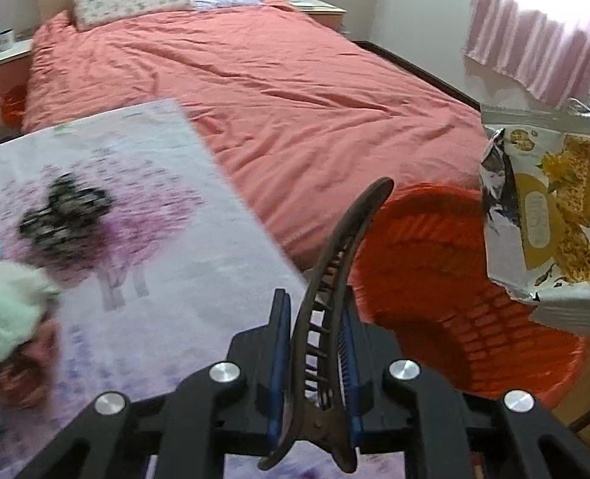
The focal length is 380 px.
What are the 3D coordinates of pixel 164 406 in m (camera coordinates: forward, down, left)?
(0.070, 0.035, 0.027)

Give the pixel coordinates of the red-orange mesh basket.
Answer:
(445, 295)

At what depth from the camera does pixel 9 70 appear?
1259 mm

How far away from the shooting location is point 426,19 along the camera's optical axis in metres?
2.258

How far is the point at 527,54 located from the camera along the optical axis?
169.2 cm

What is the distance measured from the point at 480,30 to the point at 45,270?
254.2cm

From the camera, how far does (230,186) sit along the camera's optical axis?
34.7cm

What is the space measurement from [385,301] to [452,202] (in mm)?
166

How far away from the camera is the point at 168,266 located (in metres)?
0.273

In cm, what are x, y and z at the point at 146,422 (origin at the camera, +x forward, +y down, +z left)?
(6.5, 3.7, 3.0)

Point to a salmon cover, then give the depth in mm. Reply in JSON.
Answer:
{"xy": [256, 88], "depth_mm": 1062}

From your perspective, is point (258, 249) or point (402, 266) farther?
point (402, 266)

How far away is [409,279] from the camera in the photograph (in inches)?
18.10

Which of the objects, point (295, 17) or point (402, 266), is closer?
point (402, 266)

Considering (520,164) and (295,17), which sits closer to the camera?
(520,164)

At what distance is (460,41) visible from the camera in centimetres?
211.0

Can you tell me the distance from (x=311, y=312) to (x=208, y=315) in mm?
160

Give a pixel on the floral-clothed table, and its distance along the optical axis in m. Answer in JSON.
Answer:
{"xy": [171, 203], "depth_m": 0.322}

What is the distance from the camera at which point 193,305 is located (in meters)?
0.252

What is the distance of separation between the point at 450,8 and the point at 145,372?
273.3cm
